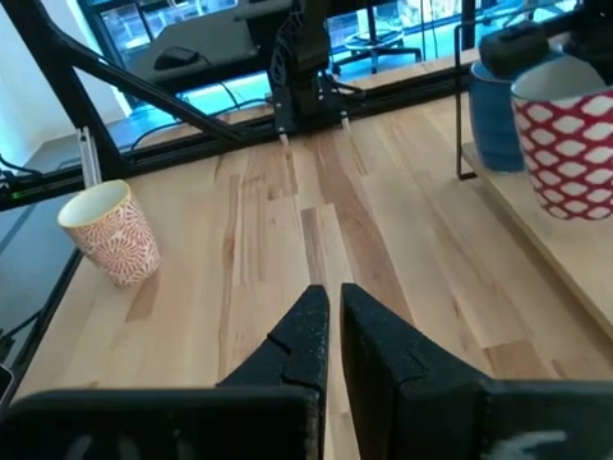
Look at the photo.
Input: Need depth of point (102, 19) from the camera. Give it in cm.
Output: Approx. 339.6 centimetres
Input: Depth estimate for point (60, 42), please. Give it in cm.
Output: Approx. 59.9 centimetres
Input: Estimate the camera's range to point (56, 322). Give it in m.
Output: Approx. 0.478 metres
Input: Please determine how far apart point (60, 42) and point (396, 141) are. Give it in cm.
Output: Approx. 52.1 centimetres
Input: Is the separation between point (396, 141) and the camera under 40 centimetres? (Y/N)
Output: N
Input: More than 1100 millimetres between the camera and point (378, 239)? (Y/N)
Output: N
